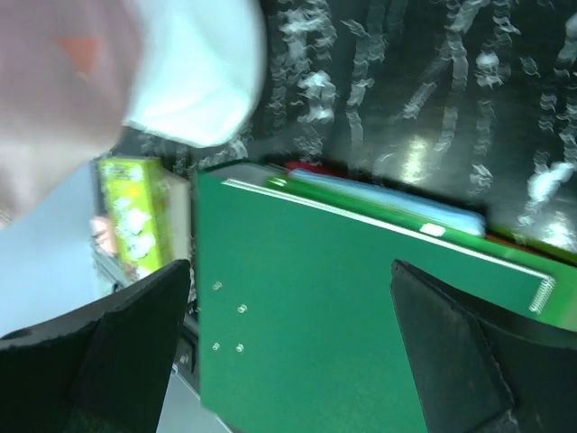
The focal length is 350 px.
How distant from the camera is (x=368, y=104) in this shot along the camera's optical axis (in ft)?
0.934

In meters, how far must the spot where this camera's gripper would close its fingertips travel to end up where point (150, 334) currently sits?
0.061

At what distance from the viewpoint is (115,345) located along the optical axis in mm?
88

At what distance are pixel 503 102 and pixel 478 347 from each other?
0.657ft

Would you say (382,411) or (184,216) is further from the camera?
(184,216)

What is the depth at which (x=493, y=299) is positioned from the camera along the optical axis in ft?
0.782

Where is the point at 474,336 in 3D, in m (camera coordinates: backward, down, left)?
(-0.081, 0.027, -0.042)

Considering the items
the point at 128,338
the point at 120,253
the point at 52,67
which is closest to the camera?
the point at 128,338

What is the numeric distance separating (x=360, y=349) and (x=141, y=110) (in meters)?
0.284

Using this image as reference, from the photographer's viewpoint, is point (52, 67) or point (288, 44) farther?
point (288, 44)

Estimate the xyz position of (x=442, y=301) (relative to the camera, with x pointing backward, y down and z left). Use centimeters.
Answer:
(-9.8, 2.3, -4.2)

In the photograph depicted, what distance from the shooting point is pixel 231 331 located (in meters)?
0.375

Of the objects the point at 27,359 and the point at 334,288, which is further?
the point at 334,288

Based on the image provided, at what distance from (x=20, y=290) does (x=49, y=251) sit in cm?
9.9

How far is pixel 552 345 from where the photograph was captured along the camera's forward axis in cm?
6.1

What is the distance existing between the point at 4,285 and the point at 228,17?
2.466 feet

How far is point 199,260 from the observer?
0.362 metres

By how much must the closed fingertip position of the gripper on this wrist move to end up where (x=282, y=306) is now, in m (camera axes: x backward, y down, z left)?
(-0.181, 0.061, 0.007)

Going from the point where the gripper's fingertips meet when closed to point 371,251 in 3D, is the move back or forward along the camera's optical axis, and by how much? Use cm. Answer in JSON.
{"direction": "forward", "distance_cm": 12.3}

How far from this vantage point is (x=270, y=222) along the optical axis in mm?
307

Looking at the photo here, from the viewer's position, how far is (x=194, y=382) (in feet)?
2.042

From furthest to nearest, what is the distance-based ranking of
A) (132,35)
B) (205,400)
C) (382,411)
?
1. (205,400)
2. (382,411)
3. (132,35)

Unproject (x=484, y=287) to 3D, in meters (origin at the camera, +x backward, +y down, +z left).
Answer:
(-0.238, 0.046, -0.131)

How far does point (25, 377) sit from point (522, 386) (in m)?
0.087

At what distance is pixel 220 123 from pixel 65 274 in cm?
68.6

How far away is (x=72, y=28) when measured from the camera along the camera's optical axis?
0.231m

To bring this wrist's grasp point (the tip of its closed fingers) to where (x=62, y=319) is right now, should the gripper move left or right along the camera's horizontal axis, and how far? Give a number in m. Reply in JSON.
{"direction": "left", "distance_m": 0.054}
